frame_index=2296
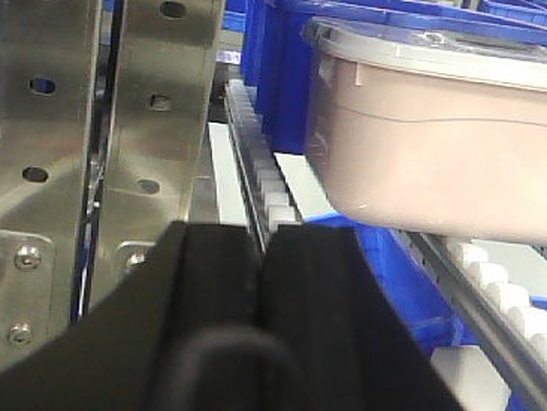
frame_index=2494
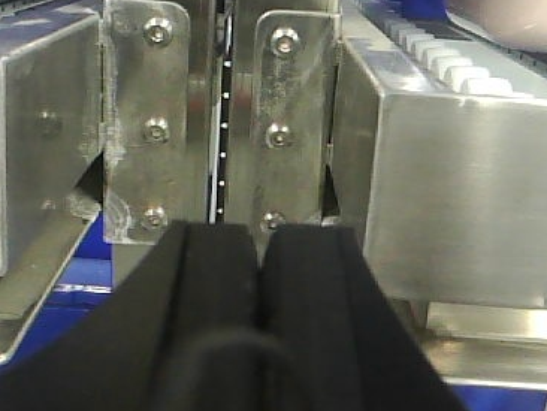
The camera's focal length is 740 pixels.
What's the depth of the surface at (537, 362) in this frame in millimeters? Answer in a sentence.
Looking through the camera, the surface at (537, 362) is about 256mm away.

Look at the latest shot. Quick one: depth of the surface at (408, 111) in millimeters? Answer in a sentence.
From the lens, the surface at (408, 111) is about 218mm away.

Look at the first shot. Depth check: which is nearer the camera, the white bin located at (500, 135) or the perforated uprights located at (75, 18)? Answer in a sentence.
Comparing the white bin located at (500, 135) with the perforated uprights located at (75, 18), the nearer to the camera is the perforated uprights.

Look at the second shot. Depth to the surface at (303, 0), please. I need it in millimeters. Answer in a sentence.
From the lens, the surface at (303, 0) is about 330mm away.

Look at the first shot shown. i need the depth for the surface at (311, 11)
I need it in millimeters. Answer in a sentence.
The camera sees the surface at (311, 11) at a depth of 740mm.

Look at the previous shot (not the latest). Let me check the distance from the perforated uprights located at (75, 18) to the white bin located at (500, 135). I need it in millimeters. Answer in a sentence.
Taking depth into account, the perforated uprights located at (75, 18) and the white bin located at (500, 135) are 356mm apart.

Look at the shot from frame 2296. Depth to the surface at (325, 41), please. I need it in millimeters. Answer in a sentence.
The distance from the camera to the surface at (325, 41) is 568mm.

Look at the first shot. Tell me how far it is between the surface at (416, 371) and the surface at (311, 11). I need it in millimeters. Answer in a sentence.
The Euclidean distance from the surface at (416, 371) to the surface at (311, 11) measures 692mm.

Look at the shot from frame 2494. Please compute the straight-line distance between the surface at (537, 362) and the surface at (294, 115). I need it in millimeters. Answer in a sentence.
A string stretched from the surface at (537, 362) to the surface at (294, 115) would measure 150mm.

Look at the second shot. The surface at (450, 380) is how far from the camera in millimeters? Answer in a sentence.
The picture puts the surface at (450, 380) at a depth of 248mm.

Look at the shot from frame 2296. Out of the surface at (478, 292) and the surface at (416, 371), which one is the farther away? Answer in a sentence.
Between the surface at (416, 371) and the surface at (478, 292), the one that lies farther from the camera is the surface at (478, 292).

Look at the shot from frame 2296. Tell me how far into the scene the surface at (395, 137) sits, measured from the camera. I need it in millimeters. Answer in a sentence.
The estimated depth of the surface at (395, 137) from the camera is 563mm.

